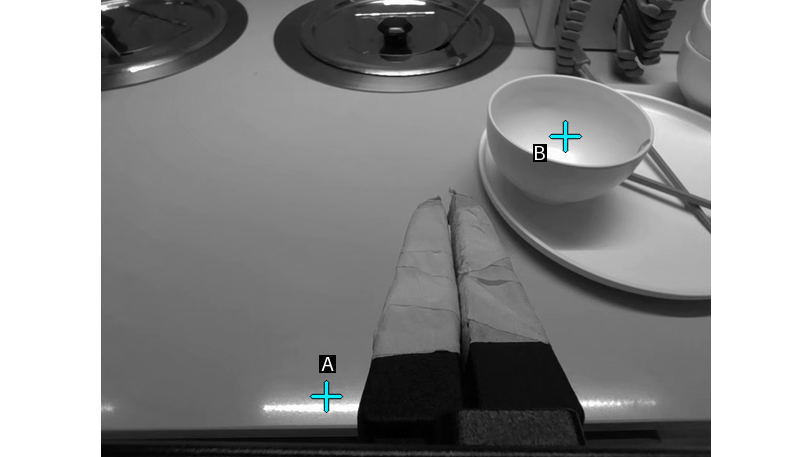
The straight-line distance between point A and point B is 26.5 cm.
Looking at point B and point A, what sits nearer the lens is point A.
